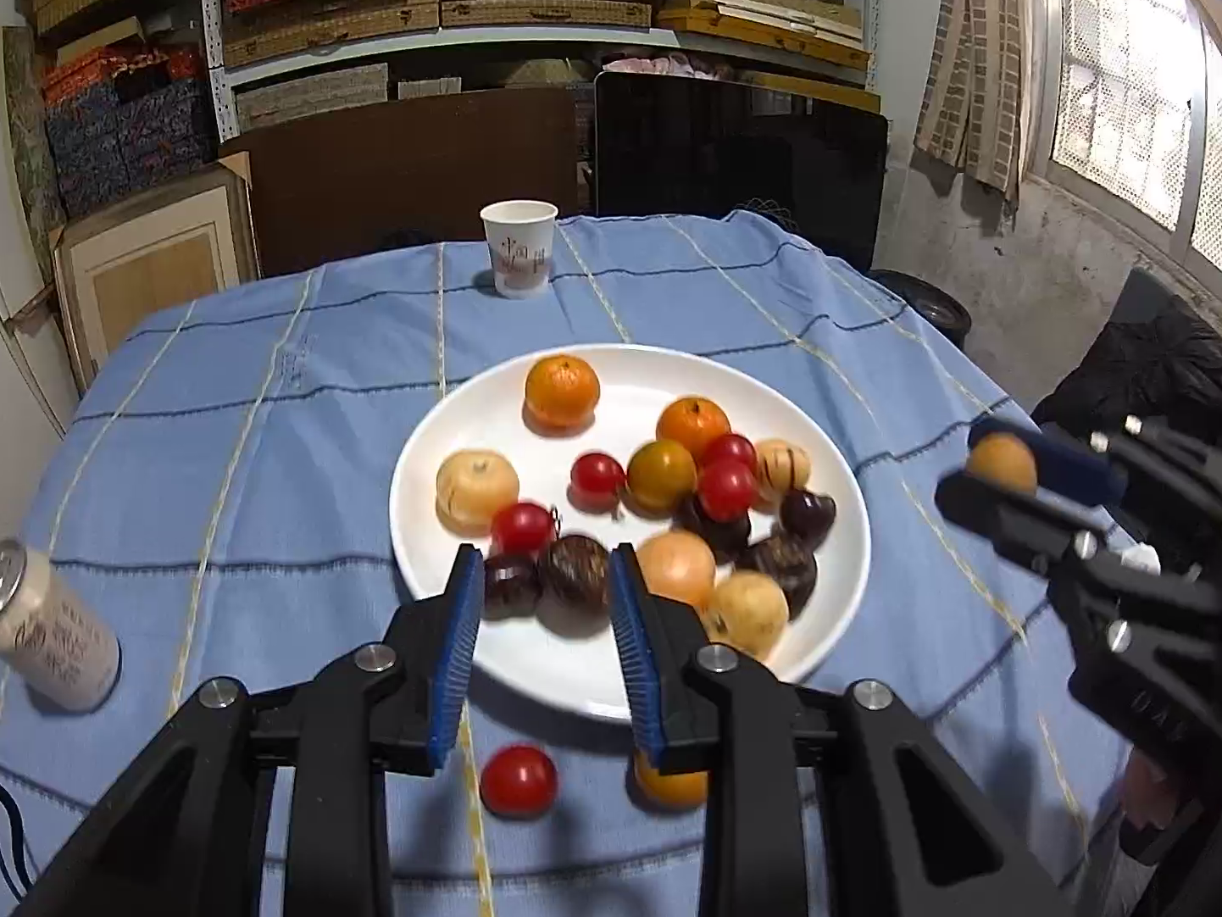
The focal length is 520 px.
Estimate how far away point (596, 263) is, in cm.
55.7
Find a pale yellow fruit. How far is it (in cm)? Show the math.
Location: (477, 483)
Endpoints: (437, 491), (519, 493)
Size in pixels = sqrt((519 - 437)**2 + (493 - 491)**2) = 82 px
Real size ~ 4.2 cm
Depth = focal length * real size / size in pixels = 520 * 4.2 / 82 = 26.6 cm
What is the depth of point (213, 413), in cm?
37.1
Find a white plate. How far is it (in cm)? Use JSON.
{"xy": [562, 667], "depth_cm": 21.2}
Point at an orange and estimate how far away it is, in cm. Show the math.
Location: (562, 391)
Endpoints: (524, 391), (600, 391)
Size in pixels = 600 - 524 = 76 px
Real size ~ 4.7 cm
Depth = focal length * real size / size in pixels = 520 * 4.7 / 76 = 32.2 cm
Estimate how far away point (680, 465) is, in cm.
27.0
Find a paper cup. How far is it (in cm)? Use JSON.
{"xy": [519, 227], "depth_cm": 44.6}
